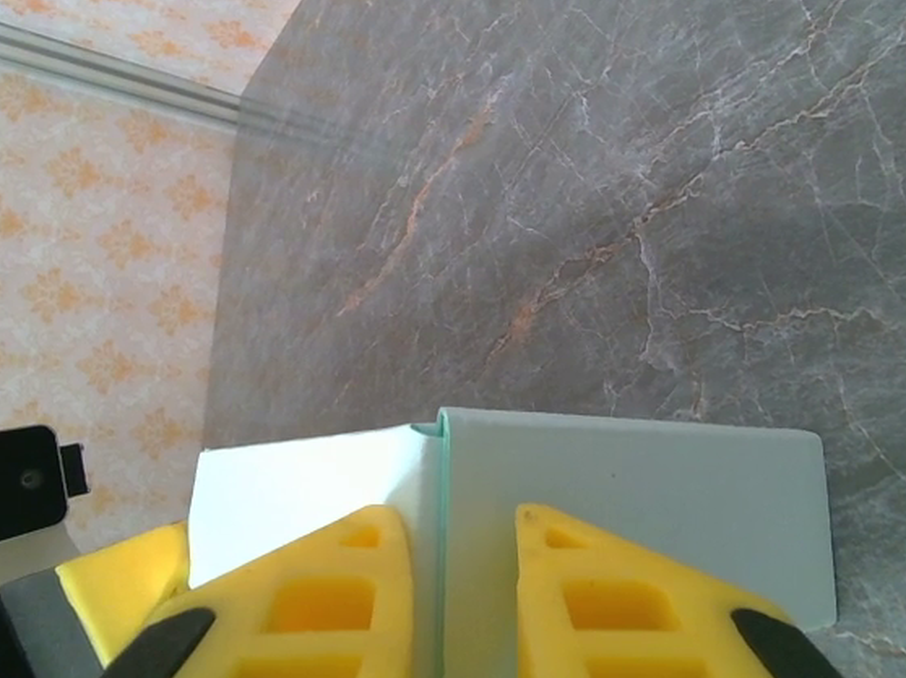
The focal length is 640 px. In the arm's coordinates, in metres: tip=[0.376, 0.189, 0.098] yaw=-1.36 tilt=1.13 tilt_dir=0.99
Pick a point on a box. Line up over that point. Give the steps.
Box: at (645, 503)
Where the gripper would land: (630, 525)
Error right in the image ≈ 0.004 m
Error up in the image ≈ 0.004 m
Image right, in the arm's axes = (cos(yaw), sin(yaw)) = (cos(-1.36), sin(-1.36)) = (0.209, -0.978)
Image up, in the arm's axes = (-sin(yaw), cos(yaw)) = (0.978, 0.209)
Move = error right × image right + error up × image up = 0.004 × (0.209, -0.978) + 0.004 × (0.978, 0.209) = (0.005, -0.003) m
New position = tip + move = (0.376, 0.189) + (0.005, -0.003) = (0.381, 0.186) m
Distance to move = √(0.005² + (-0.003)²) = 0.006 m
Lined up already (within 0.02 m)? 0.006 < 0.02, so yes
